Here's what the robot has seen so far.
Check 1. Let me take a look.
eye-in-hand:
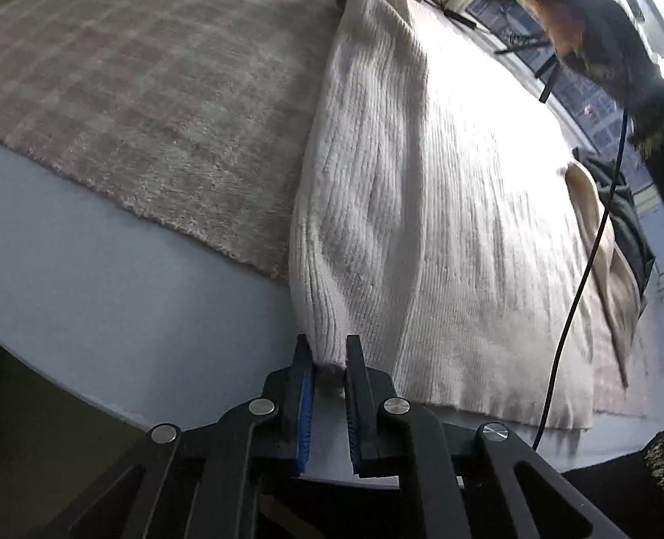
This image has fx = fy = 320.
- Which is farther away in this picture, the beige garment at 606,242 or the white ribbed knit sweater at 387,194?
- the beige garment
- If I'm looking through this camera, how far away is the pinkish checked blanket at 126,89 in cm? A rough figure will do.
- 14 cm
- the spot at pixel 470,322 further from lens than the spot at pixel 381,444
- yep
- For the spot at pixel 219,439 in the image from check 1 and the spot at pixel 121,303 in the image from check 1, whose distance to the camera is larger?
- the spot at pixel 121,303 in the image from check 1
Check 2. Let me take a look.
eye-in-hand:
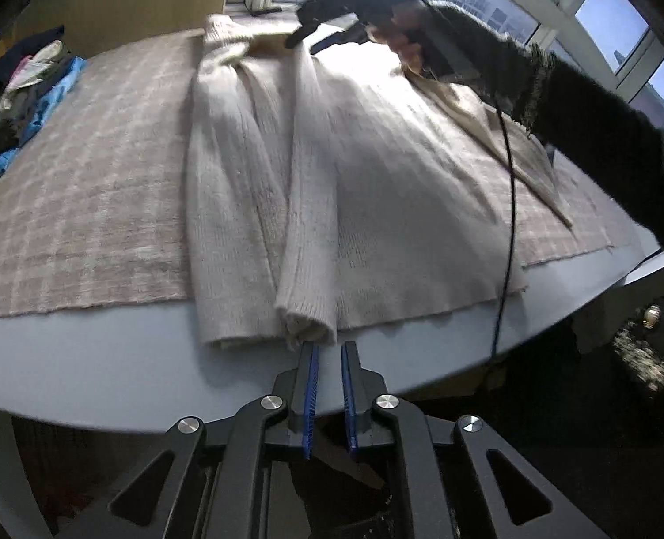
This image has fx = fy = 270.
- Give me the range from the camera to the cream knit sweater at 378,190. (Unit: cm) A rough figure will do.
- 20 cm
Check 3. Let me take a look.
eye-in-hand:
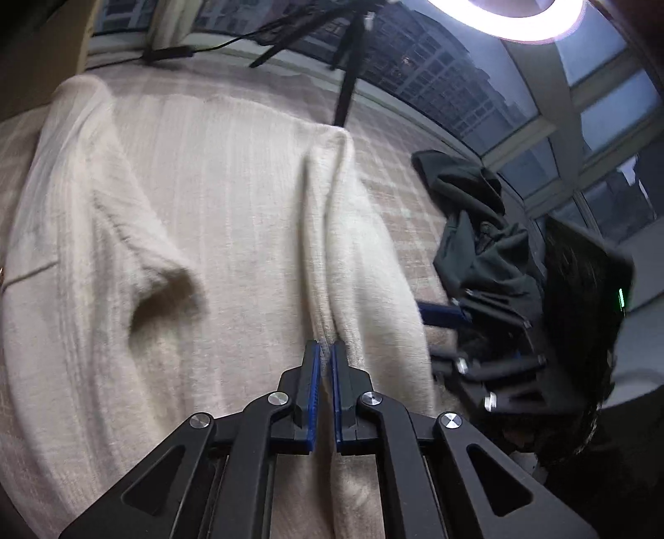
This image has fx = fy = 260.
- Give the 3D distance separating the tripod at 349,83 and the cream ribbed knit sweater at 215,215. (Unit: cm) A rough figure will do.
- 18 cm
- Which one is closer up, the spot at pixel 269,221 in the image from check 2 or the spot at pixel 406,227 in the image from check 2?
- the spot at pixel 269,221 in the image from check 2
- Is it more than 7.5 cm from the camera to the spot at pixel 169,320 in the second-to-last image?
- yep
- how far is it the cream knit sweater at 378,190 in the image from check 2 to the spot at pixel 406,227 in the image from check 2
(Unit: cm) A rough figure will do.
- 4 cm
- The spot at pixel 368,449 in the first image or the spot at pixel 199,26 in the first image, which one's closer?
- the spot at pixel 368,449 in the first image
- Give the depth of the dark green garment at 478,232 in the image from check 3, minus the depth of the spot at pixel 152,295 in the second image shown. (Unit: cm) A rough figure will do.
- 11 cm
